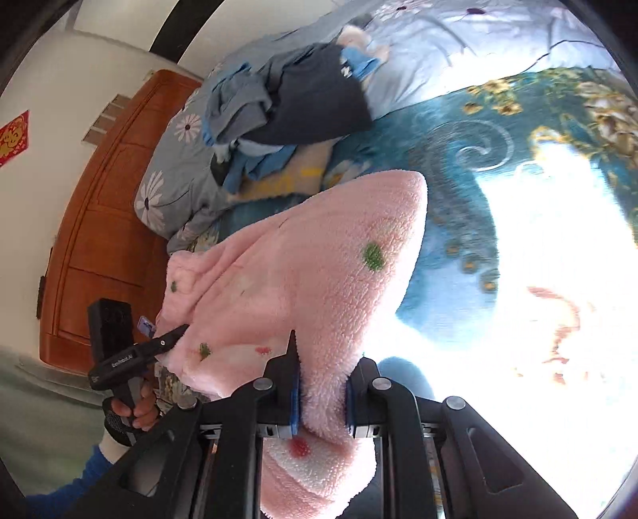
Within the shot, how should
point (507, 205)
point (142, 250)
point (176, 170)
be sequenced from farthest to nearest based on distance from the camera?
point (142, 250) > point (176, 170) > point (507, 205)

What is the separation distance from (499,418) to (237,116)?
20.16 inches

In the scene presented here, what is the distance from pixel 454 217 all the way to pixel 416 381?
0.591ft

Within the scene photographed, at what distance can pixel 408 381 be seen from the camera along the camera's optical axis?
0.228 meters

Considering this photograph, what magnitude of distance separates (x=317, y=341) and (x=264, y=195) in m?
0.413

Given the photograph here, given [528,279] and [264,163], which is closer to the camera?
[528,279]

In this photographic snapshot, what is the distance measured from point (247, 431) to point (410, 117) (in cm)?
41.2

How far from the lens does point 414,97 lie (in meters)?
0.288

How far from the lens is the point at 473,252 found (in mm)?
212

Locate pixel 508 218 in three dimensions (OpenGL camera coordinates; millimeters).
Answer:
(195, 57, -189)

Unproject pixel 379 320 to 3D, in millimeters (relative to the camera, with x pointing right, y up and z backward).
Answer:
(30, -22, -115)

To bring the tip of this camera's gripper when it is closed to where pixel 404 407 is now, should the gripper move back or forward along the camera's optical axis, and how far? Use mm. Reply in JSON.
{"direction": "back", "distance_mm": 63}

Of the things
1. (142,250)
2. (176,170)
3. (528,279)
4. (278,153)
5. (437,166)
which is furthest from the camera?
(142,250)

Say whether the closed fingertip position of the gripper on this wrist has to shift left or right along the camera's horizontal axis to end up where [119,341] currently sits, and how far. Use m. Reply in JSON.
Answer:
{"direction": "left", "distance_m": 0.253}

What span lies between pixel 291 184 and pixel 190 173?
520 millimetres

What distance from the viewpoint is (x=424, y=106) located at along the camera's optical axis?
0.941 ft

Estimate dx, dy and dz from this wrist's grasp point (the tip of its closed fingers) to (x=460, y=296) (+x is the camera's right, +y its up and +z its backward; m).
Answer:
(0.141, 0.014, -0.084)

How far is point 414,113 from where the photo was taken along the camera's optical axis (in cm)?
29.8

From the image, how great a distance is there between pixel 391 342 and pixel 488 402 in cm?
12.8

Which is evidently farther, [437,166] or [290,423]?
[437,166]

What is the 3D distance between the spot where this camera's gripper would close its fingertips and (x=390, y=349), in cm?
15.5

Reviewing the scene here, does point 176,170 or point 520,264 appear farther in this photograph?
point 176,170

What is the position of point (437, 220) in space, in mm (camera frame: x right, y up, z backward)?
(136, 61, -250)

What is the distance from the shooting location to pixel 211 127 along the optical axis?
0.341 meters

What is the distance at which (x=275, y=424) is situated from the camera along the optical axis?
6.6 centimetres

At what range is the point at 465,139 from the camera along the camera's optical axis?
23.6 centimetres

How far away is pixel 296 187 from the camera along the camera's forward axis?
0.399 metres
